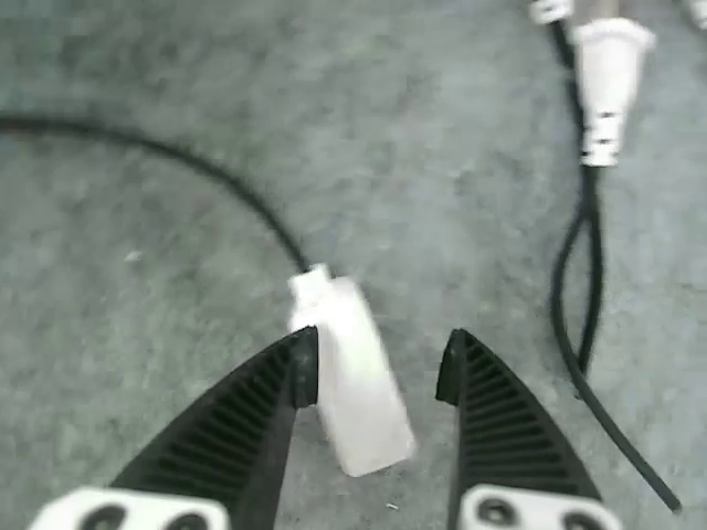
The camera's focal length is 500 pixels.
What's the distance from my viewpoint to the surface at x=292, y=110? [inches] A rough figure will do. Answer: around 6 inches
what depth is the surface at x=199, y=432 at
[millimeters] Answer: around 92 millimeters
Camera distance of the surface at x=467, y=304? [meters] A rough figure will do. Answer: around 0.17 meters
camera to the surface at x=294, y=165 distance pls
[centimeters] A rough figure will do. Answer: around 15 centimeters
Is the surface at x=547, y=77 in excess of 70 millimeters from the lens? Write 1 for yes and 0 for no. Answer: 1
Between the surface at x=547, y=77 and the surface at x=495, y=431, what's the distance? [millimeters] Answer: around 124 millimeters
